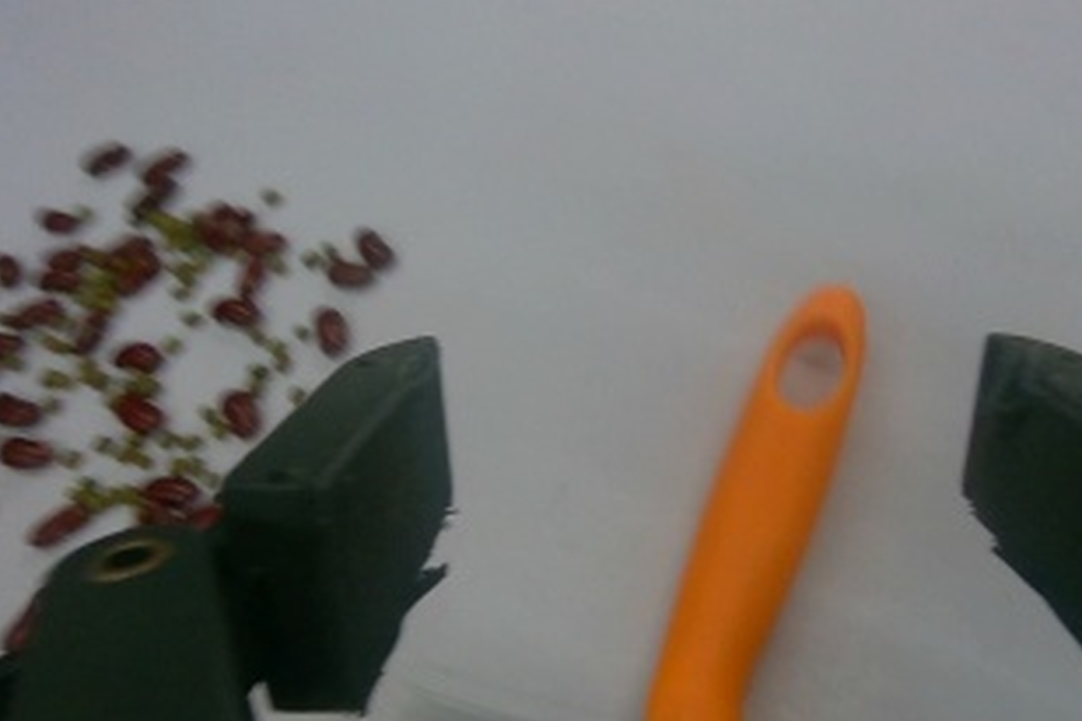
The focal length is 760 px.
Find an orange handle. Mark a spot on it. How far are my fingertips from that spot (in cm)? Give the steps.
Where the fingertips would meet: pixel (713, 436), depth ≈ 11.2 cm
Orange handle: pixel (761, 533), depth ≈ 16.6 cm
Ahead = object depth - fingertip depth = 16.6 - 11.2 = 5.4 cm
Right of the fingertips ≈ 1.5 cm
Down from the fingertips ≈ 2.4 cm
Distance = √(ahead² + right² + down²) = √(5.4² + 1.5² + 2.4²) = 6.1 cm
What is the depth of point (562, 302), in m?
0.215
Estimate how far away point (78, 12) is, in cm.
29.8
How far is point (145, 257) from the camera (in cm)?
23.7
